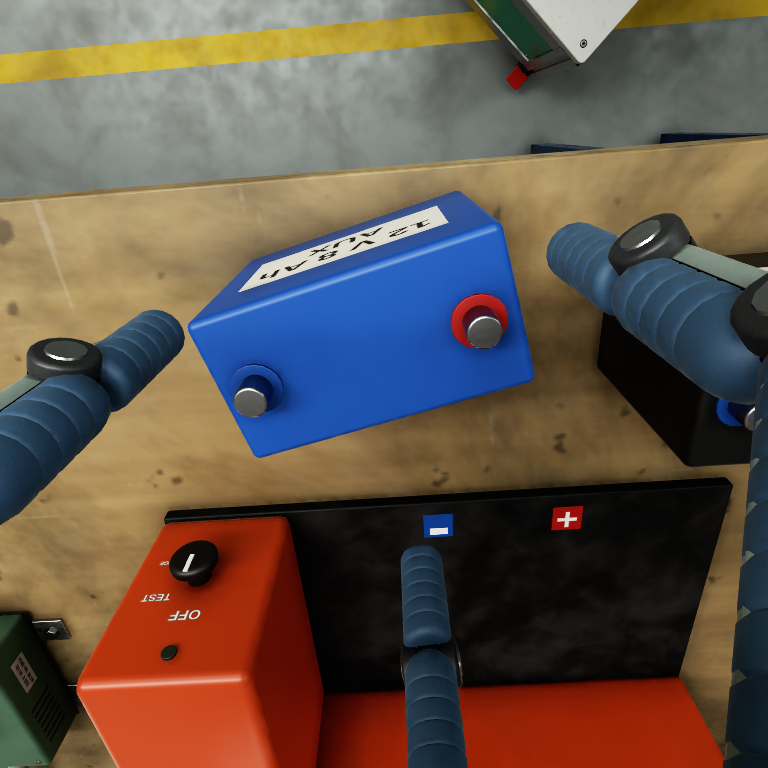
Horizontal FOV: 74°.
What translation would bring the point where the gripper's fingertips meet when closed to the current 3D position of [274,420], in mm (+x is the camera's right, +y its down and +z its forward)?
(-55, 14, 89)

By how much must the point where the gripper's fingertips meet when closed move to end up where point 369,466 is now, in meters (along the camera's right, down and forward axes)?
(-0.012, 0.065, 0.259)

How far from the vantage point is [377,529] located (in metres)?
0.441

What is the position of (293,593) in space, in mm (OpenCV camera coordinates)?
(-75, 175, 425)

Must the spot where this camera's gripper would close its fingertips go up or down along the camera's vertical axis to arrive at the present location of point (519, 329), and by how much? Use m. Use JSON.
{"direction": "up", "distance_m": 0.029}

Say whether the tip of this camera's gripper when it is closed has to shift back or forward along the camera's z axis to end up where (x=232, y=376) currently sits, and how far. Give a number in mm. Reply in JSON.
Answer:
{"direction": "forward", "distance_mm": 76}

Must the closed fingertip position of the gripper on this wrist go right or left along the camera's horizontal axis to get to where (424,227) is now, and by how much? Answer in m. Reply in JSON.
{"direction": "right", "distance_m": 0.020}

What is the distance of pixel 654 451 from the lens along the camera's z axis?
16.53 inches

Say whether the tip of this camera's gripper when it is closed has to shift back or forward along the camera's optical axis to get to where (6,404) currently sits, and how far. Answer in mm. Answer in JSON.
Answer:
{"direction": "back", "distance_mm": 66}

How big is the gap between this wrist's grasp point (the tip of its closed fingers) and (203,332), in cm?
11.1

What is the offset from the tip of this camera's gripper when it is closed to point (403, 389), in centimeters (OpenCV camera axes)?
(1.0, -0.2, 8.1)

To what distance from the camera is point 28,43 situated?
103.1 cm

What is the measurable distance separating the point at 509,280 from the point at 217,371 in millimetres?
142

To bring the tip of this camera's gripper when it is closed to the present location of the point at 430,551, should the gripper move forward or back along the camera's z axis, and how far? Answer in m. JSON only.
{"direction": "forward", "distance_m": 0.024}

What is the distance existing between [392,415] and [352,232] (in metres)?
0.124

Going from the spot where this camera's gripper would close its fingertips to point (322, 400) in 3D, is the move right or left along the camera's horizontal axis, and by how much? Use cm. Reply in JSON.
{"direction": "left", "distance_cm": 3.0}

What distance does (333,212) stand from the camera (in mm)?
336

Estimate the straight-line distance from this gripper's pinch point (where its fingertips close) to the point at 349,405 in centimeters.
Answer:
8.7

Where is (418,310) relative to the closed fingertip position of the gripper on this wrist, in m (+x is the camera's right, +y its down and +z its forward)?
(0.016, -0.038, 0.063)

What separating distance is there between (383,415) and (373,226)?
0.399 feet
